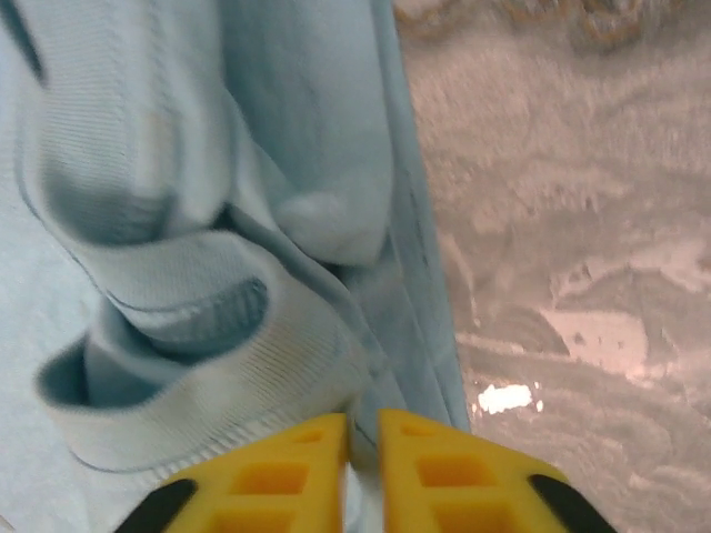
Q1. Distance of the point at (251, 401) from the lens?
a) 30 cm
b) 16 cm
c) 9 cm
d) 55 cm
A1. c

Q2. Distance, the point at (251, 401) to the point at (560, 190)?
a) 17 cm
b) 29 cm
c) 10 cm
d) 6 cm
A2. c

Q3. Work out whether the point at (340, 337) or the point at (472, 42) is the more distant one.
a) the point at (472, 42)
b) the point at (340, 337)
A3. a

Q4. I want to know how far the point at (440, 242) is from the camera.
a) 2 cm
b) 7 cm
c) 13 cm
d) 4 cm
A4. c

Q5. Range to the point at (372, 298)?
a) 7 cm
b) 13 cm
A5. b

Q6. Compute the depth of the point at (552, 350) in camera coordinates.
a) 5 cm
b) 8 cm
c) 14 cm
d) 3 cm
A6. c

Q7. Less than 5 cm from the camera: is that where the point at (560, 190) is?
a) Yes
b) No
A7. b

